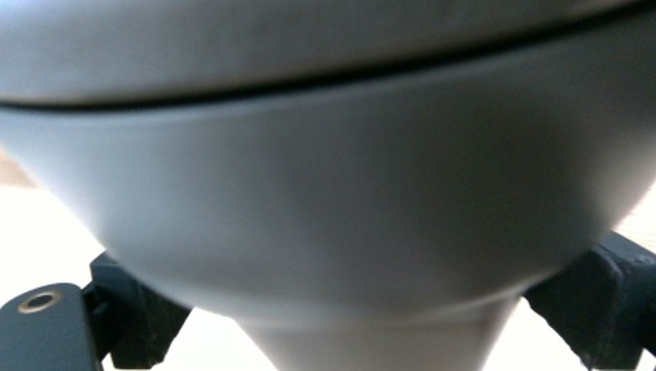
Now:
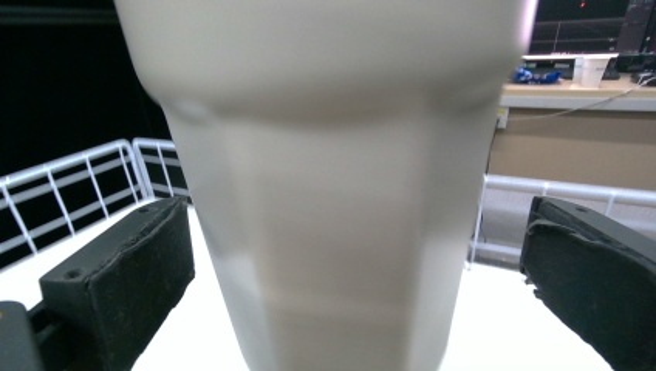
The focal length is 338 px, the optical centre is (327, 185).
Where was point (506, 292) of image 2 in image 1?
out of view
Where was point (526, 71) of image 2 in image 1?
out of view
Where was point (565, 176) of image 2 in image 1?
out of view
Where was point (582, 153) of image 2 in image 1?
out of view
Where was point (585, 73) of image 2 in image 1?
out of view
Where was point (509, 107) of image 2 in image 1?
out of view
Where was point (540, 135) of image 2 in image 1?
out of view
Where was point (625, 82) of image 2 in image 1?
out of view
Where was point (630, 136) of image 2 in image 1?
out of view
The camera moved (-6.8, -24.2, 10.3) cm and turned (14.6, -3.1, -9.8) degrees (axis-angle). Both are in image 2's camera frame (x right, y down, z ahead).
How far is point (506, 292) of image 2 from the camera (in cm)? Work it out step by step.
Match in image 1: out of view, so can't triangulate
Estimated depth ≈ 17.1 cm
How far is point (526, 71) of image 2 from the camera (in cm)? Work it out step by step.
Match in image 1: out of view, so can't triangulate
Estimated depth ≈ 143.9 cm
